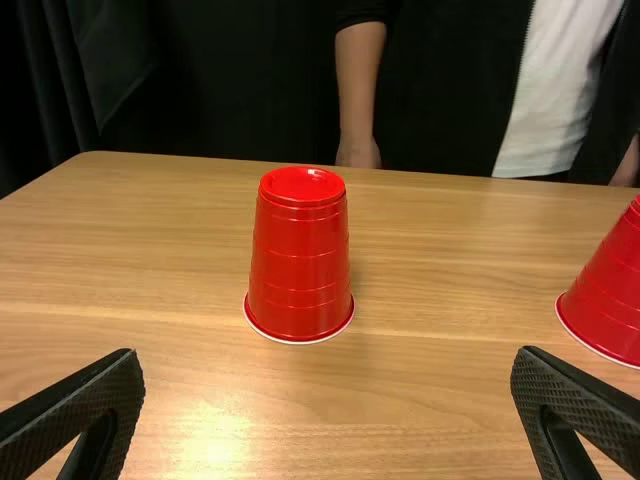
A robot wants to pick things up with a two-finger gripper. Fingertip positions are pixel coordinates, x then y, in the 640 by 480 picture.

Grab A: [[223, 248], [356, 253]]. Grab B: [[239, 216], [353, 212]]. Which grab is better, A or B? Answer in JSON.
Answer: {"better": "B", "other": "slips"}

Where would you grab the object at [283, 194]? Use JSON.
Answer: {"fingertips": [[240, 223], [360, 227]]}

